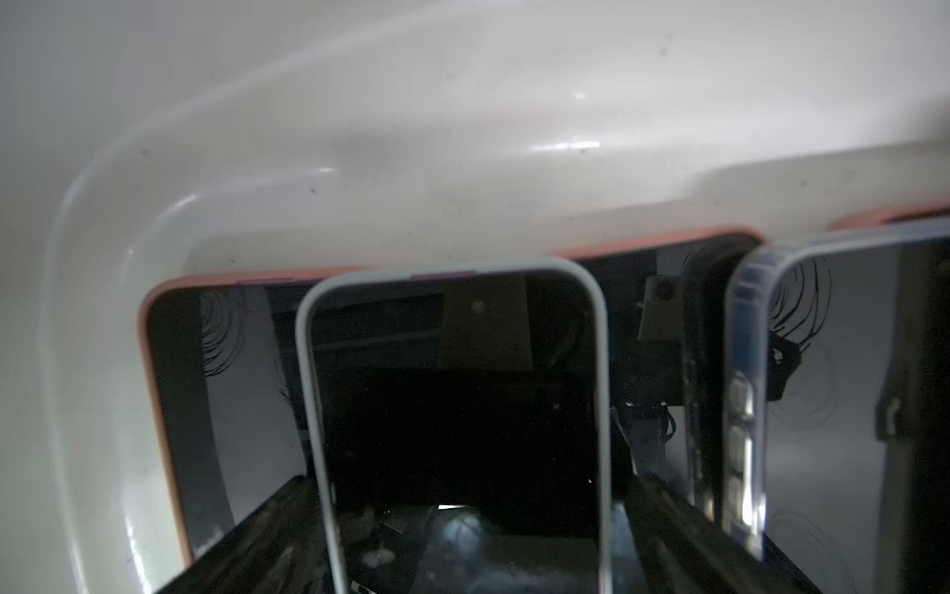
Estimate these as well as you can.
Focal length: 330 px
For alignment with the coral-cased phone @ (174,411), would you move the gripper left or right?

left

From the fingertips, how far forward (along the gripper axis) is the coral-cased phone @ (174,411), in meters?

0.006

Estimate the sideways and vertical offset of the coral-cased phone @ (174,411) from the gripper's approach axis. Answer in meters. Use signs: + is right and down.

[-0.082, -0.022]

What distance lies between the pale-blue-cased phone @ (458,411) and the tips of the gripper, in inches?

1.2

